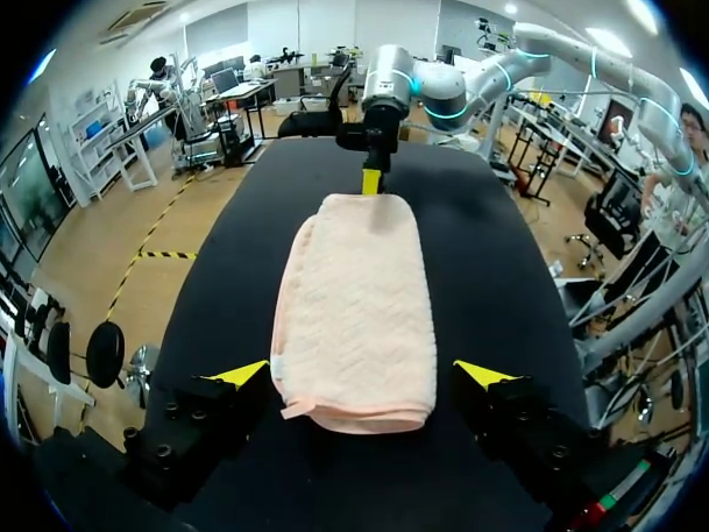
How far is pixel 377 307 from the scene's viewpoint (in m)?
0.307

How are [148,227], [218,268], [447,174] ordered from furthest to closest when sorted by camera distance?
[148,227] > [447,174] > [218,268]

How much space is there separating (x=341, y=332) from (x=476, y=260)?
0.889 feet

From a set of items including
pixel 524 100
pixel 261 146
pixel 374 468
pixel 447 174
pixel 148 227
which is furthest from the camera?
pixel 524 100

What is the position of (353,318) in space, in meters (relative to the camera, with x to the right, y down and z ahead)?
(-0.001, 0.064, 0.298)

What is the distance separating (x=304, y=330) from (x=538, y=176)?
302.1 centimetres

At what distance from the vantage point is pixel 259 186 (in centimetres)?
52.1

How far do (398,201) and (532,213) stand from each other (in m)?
2.025

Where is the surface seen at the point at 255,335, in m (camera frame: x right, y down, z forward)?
(-0.133, 0.093, 0.304)

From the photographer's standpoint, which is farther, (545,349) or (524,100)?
(524,100)

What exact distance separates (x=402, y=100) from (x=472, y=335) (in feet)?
1.351

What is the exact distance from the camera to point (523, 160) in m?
2.298

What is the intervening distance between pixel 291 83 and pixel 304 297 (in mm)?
3855

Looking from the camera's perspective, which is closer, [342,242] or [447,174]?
[342,242]

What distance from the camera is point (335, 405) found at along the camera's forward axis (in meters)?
0.215

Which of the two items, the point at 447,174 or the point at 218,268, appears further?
the point at 447,174

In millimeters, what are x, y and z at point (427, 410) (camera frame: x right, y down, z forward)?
(75, 148, 214)

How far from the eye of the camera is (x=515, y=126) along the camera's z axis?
10.657ft

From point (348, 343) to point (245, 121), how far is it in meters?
3.339

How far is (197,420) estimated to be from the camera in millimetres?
53

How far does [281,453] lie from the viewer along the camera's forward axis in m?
0.211

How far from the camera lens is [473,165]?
0.621m

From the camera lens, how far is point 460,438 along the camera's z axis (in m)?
0.222
